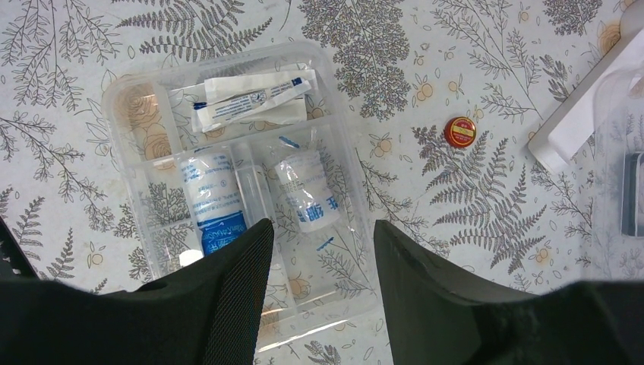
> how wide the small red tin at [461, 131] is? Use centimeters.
2.8
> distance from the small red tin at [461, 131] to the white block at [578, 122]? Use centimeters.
10.3
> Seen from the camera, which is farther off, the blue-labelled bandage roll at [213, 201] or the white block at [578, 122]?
white block
